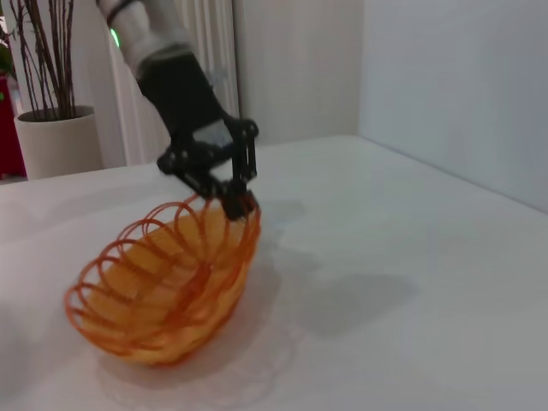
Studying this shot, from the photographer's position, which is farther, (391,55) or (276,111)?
(276,111)

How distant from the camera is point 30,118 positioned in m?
2.079

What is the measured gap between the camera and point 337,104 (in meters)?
1.251

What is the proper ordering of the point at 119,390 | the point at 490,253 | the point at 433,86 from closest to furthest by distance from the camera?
the point at 119,390, the point at 490,253, the point at 433,86

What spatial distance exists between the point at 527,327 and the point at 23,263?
46.1 centimetres

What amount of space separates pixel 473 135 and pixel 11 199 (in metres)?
0.608

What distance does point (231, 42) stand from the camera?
1.820 metres

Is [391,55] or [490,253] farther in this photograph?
[391,55]

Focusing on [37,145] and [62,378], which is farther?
[37,145]

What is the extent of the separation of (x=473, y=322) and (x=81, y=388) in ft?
0.951

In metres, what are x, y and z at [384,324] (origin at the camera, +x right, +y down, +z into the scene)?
(0.082, 0.091, 0.404)

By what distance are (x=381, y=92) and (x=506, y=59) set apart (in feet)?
0.843

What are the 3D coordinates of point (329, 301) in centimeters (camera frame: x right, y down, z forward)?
(4.1, 8.0, 43.5)

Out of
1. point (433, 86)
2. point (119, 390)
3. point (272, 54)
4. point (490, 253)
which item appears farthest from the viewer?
point (272, 54)

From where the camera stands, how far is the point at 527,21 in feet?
1.897

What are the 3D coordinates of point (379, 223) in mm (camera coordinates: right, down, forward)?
(111, 19, 573)

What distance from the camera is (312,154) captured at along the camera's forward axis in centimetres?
82.6

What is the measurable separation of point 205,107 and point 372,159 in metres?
0.439

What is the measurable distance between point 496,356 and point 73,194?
55.2 centimetres

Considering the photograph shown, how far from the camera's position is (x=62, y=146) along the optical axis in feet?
6.552

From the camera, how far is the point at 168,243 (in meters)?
0.441

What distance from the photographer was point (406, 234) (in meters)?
0.549

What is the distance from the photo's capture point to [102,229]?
1.931 ft
